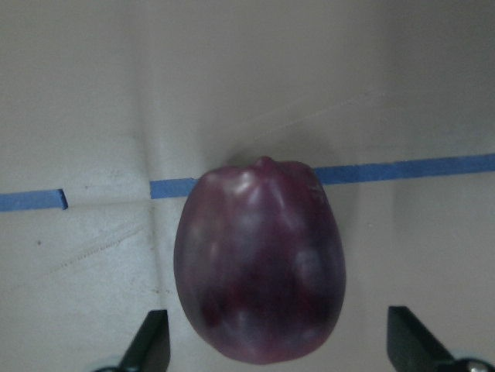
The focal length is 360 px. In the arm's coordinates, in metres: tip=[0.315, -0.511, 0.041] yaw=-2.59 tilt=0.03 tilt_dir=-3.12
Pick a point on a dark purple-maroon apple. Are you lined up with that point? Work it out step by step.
Dark purple-maroon apple: at (260, 267)
Where the gripper would land: (275, 315)
Error right in the picture ~ -0.006 m
Error up in the picture ~ 0.026 m
Picture right, in the arm's axes = (cos(yaw), sin(yaw)) = (cos(-2.59), sin(-2.59)) = (-0.852, -0.524)
Picture up, in the arm's axes = (-sin(yaw), cos(yaw)) = (0.524, -0.852)
Move = error right * picture right + error up * picture up = -0.006 * (-0.852, -0.524) + 0.026 * (0.524, -0.852) = (0.019, -0.019) m
Goal = tip + move = (0.315, -0.511) + (0.019, -0.019) = (0.334, -0.530) m
Distance to move = sqrt(0.019**2 + (-0.019)**2) = 0.027 m
Lined up (within 0.02 m)? 0.027 >= 0.02, so no
